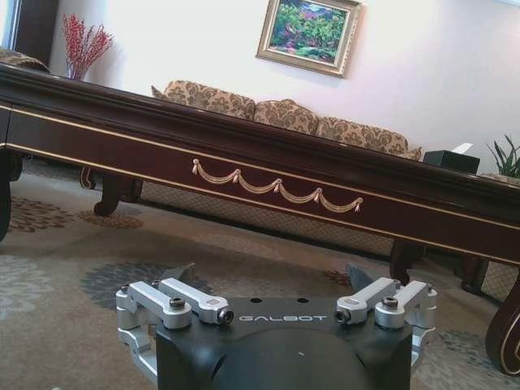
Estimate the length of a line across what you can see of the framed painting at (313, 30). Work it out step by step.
True size ≈ 78.2 cm
Edges: (265, 19), (352, 40)
Apparent size = √((352 - 265)² + (40 - 19)²) = 89 px
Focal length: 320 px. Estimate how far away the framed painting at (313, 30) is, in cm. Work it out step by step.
Depth = focal length × true size / apparent size = 320 × 78.2 / 89 = 281.2 cm
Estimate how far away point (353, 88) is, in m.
2.823
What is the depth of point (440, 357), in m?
0.879
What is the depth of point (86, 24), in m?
2.794
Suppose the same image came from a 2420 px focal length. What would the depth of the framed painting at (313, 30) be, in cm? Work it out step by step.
Depth = focal length × true size / apparent size = 2420 × 78.2 / 89 = 2126.3 cm
